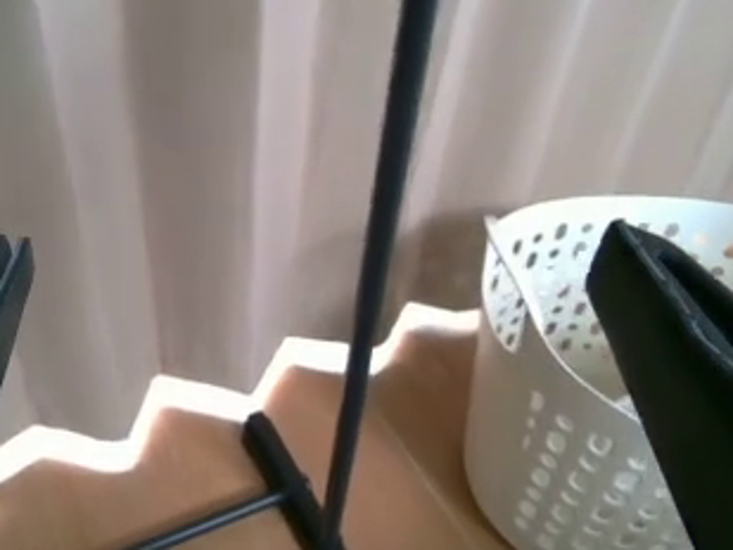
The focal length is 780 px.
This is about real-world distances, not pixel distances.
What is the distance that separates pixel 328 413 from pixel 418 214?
1.039ft

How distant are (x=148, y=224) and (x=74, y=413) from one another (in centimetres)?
28.5

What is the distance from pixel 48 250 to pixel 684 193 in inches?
42.43

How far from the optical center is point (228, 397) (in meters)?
1.092

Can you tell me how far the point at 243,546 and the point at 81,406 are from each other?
0.270 m

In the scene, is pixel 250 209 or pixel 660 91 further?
pixel 660 91

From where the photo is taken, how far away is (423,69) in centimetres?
51.5

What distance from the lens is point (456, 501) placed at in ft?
3.408

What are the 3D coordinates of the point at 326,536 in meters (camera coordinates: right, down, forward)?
(-0.050, 0.311, 0.918)

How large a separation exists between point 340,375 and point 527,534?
0.374 meters

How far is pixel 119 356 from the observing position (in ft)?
3.007

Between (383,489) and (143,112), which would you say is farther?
(383,489)

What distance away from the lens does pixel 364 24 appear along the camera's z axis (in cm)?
85.0

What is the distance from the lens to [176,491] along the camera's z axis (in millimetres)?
990

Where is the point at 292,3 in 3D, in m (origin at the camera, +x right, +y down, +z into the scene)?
(-0.075, -0.268, 0.770)

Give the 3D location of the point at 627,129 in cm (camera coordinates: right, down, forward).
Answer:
(37.2, -21.1, 119.8)

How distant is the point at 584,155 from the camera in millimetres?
1178

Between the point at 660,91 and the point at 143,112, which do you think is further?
the point at 660,91

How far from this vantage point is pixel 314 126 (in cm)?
93.2

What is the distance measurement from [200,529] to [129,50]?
0.576m

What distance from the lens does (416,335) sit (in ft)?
4.152
